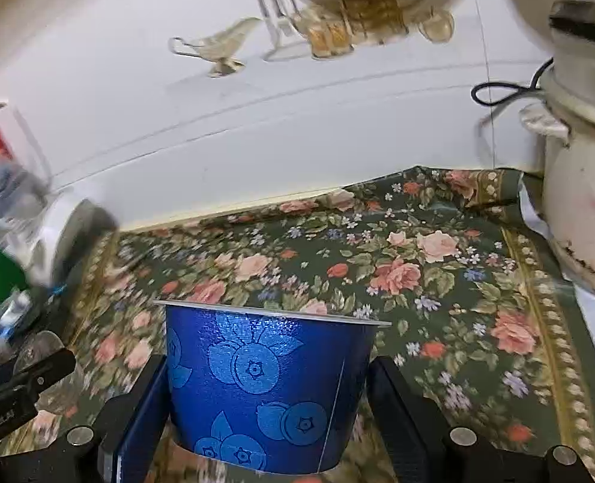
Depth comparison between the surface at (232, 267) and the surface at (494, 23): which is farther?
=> the surface at (232, 267)
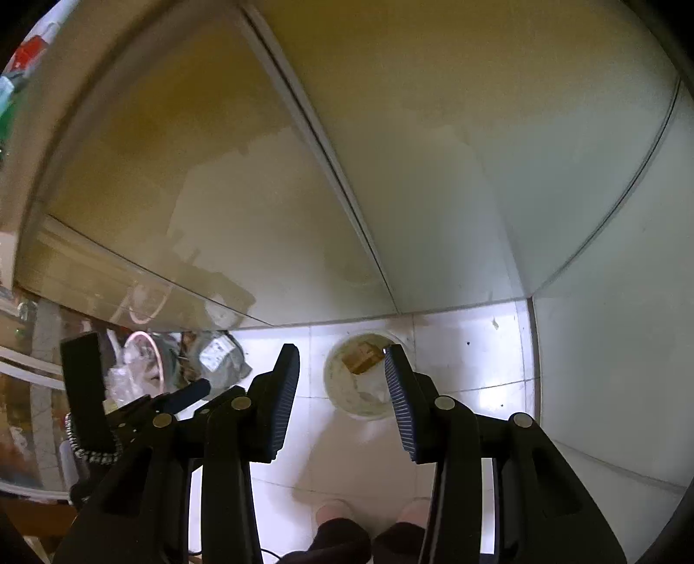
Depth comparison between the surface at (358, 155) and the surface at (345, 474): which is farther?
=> the surface at (345, 474)
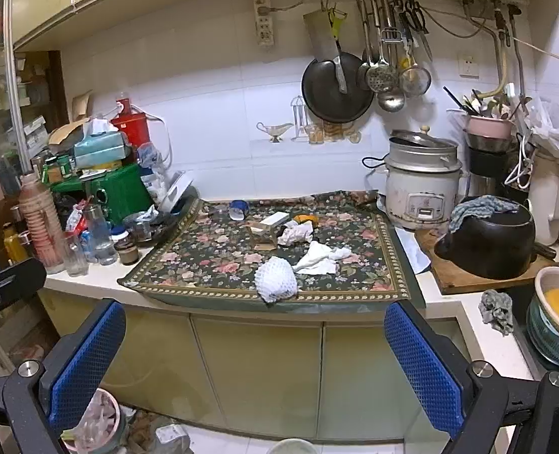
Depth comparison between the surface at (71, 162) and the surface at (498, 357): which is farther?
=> the surface at (71, 162)
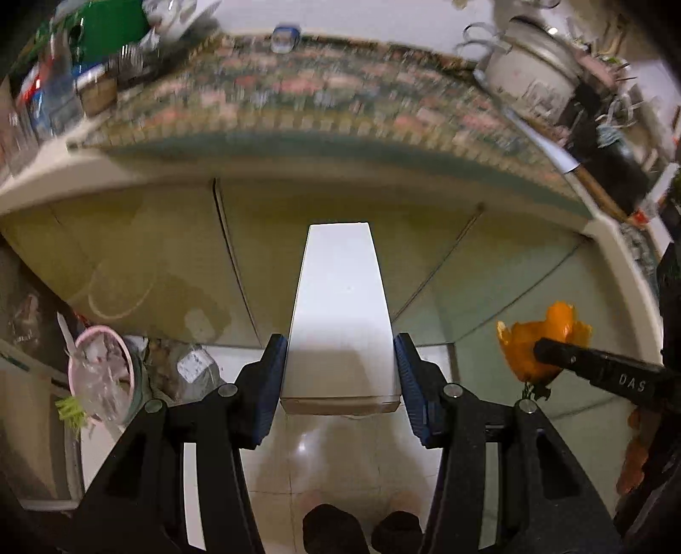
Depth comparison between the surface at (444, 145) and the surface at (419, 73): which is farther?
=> the surface at (419, 73)
